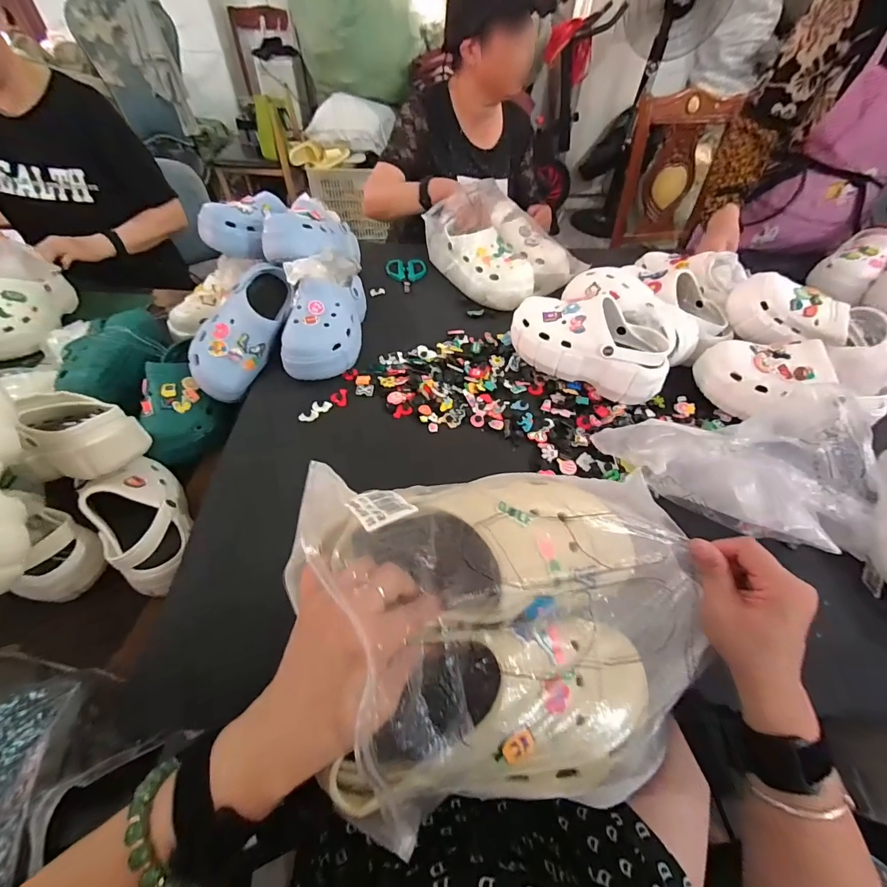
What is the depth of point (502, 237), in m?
0.801
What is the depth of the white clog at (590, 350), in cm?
67.0
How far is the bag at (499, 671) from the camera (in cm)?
30.1
